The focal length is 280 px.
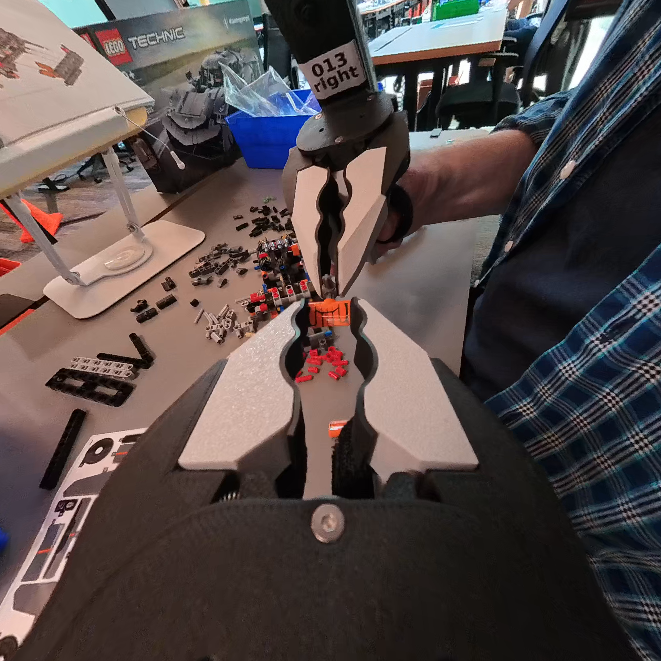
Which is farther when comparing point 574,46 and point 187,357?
point 574,46

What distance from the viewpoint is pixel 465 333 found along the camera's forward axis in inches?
11.22

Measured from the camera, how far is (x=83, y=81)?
36.8 centimetres

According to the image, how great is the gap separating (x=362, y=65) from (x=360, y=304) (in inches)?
6.94

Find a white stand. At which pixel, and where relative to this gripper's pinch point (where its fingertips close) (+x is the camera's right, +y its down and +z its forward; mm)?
(121, 264), offset (-328, -88, 284)

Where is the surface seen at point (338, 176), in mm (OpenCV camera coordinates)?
(6, -116, 209)

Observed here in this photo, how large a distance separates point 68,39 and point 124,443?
551mm

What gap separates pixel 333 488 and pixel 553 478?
0.14 metres

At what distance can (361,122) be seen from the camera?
0.19 meters

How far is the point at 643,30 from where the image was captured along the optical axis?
138mm

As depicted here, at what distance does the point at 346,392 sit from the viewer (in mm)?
253

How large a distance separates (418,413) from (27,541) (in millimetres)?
320

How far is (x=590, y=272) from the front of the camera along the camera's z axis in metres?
0.16

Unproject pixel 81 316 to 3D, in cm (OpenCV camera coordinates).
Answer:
(-33.9, -1.9, 37.8)

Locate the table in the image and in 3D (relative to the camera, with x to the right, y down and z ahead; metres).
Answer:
(411, 286), at (0.097, -0.053, 0.331)

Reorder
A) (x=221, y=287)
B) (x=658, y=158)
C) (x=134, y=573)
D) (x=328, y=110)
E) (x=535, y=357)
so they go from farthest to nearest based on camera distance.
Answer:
1. (x=221, y=287)
2. (x=328, y=110)
3. (x=535, y=357)
4. (x=658, y=158)
5. (x=134, y=573)

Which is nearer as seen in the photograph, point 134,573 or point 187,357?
point 134,573

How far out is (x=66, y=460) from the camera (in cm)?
24.9

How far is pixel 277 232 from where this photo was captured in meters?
0.46
